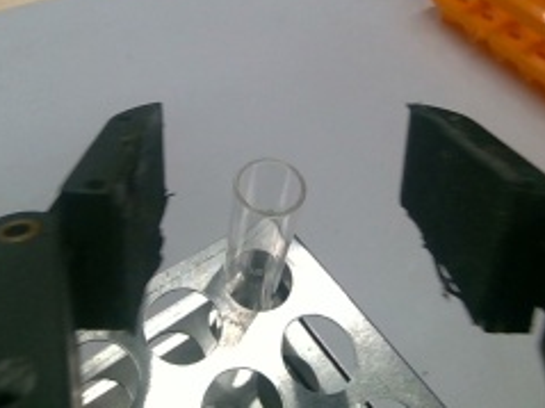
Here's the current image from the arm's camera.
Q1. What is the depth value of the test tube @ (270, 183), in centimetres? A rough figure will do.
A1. 11 cm

